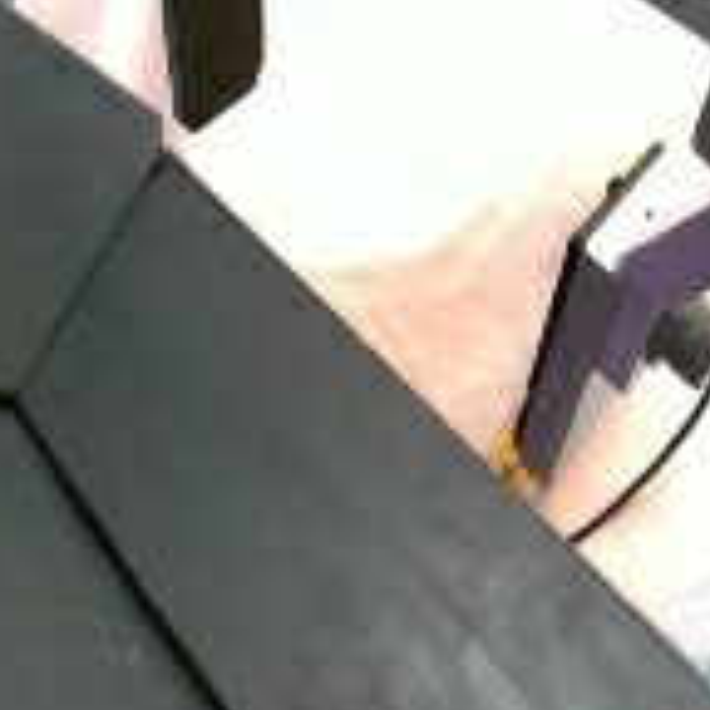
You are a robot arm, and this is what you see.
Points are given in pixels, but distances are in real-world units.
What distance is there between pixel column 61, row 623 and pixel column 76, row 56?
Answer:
The actual distance between pixel column 61, row 623 and pixel column 76, row 56 is close to 34.2 centimetres.
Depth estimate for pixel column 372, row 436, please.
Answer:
The camera sees pixel column 372, row 436 at a depth of 49.6 centimetres.
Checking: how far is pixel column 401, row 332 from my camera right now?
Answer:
The distance from the camera to pixel column 401, row 332 is 60.2 centimetres.
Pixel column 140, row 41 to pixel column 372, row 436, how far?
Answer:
In the real scene, pixel column 140, row 41 and pixel column 372, row 436 are separated by 49.3 centimetres, point to point.
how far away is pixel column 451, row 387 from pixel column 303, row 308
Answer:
The direct distance between pixel column 303, row 308 and pixel column 451, row 387 works out to 12.3 centimetres.
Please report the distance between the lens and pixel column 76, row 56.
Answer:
In camera coordinates, pixel column 76, row 56 has a depth of 57.6 centimetres.
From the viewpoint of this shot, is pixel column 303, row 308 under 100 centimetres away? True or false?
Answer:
true
